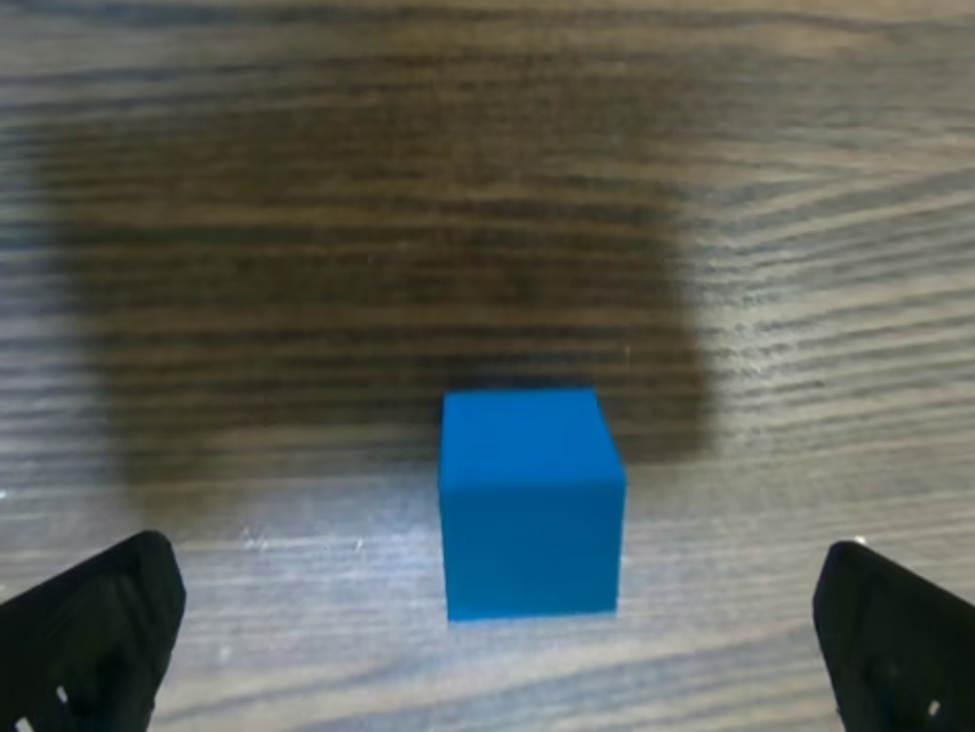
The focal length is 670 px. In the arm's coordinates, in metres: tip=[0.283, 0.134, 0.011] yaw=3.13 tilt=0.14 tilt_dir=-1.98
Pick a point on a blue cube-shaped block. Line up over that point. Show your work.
Blue cube-shaped block: at (532, 475)
Going straight down, the gripper lands at: (497, 576)
Offset right in the image ≈ 0.004 m
Offset up in the image ≈ 0.019 m
Image right, in the arm's axes = (cos(yaw), sin(yaw)) = (cos(3.13), sin(3.13)) = (-1.000, 0.012)
Image up, in the arm's axes = (-sin(yaw), cos(yaw)) = (-0.012, -1.000)
Move = offset right * image right + offset up * image up = 0.004 * (-1.000, 0.012) + 0.019 * (-0.012, -1.000) = (-0.004, -0.019) m
Target = tip + move = (0.283, 0.134) + (-0.004, -0.019) = (0.279, 0.115) m
Length of the move = sqrt((-0.004)^2 + (-0.019)^2) = 0.019 m
Lined up before the move (within 0.02 m)? 0.019 < 0.02, so yes
